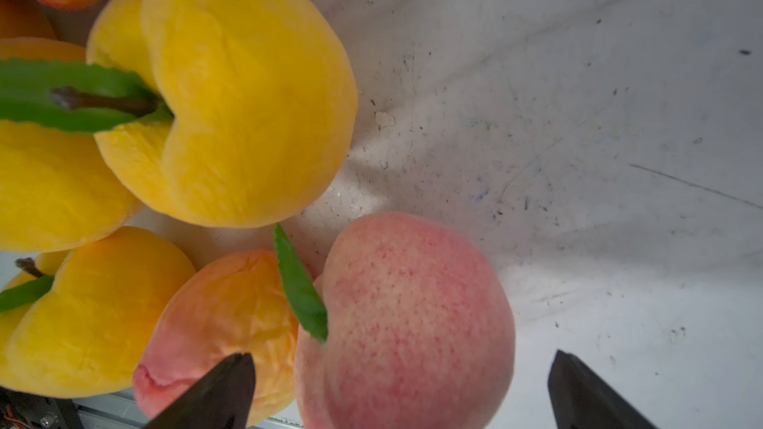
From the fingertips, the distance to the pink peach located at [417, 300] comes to 2.8 cm.
